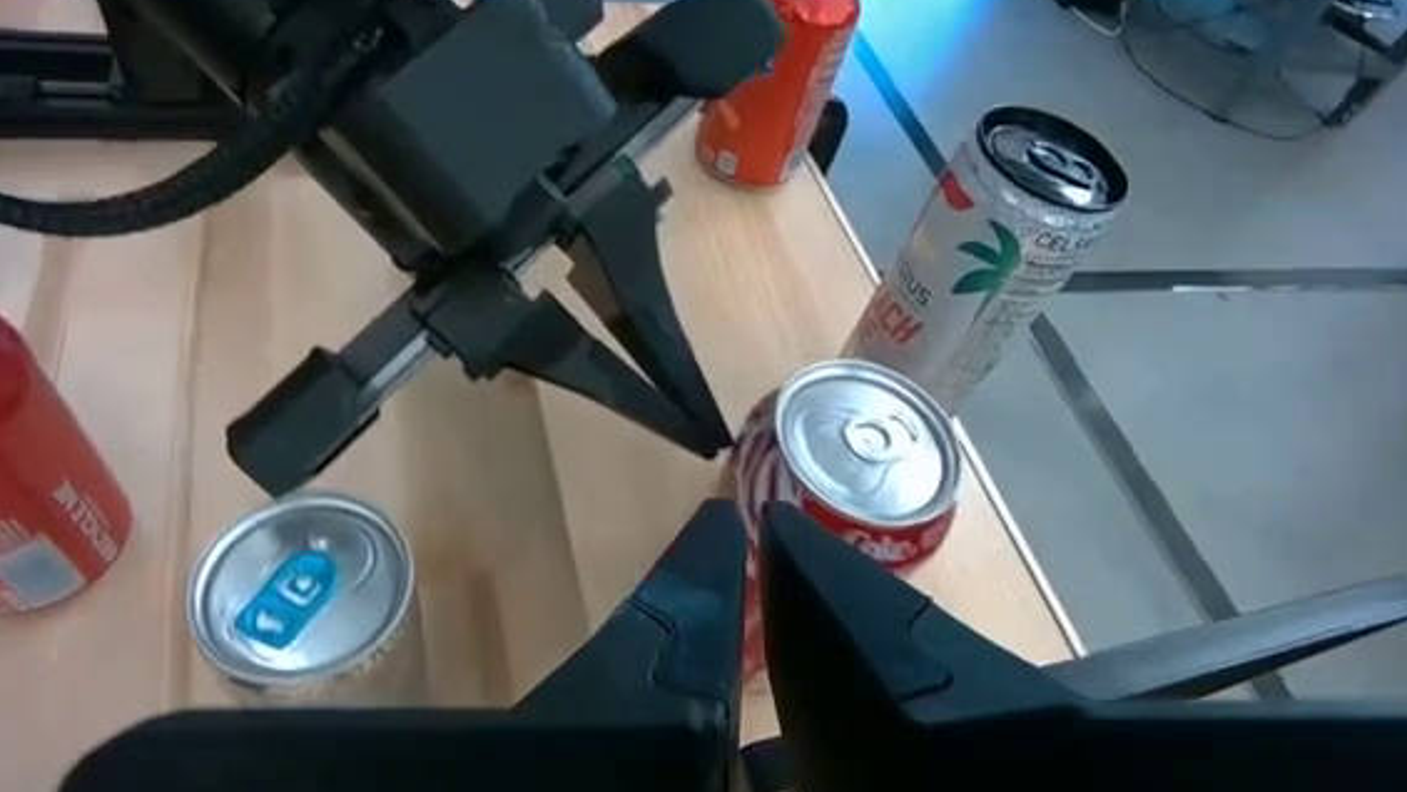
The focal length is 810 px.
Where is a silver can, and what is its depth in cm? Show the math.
Location: (300, 594)
Opposite edges: (188, 600), (417, 600)
Span in the image = 417 − 188 = 229 px
Physical span ≈ 5.3 cm
Depth = focal length × physical span ÷ span in the image = 810 × 5.3 ÷ 229 = 18.7 cm
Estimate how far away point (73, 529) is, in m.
0.284
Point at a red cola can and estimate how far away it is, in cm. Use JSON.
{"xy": [847, 449], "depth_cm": 21.9}
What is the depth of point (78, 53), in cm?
45.8
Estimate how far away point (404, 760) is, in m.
0.034
